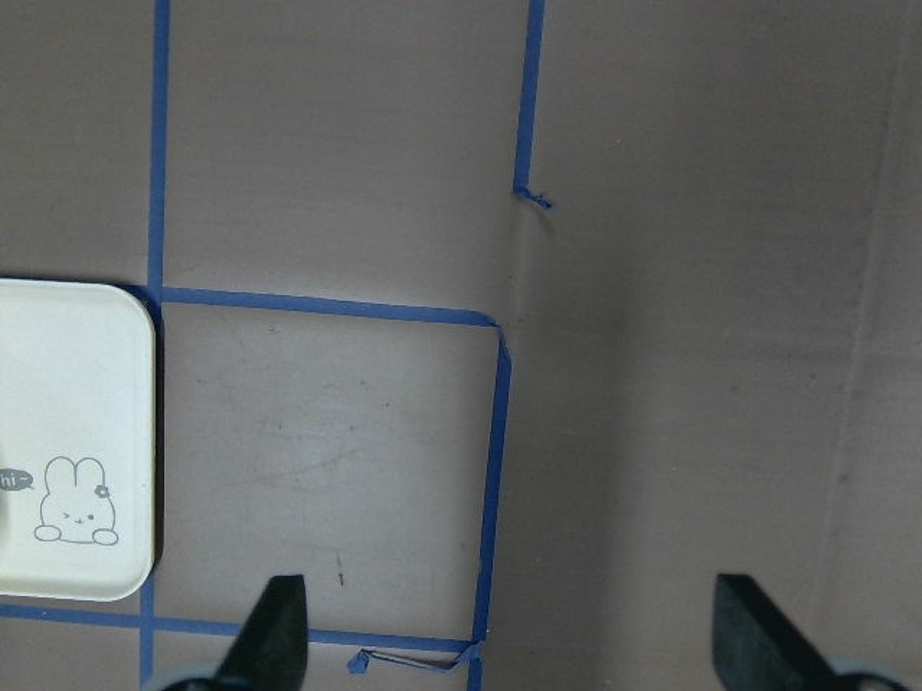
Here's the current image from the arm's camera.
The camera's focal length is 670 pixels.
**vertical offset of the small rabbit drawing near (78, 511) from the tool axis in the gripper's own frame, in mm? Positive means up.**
-93

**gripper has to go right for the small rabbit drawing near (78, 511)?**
no

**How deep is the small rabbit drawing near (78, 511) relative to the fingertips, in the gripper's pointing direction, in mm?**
300

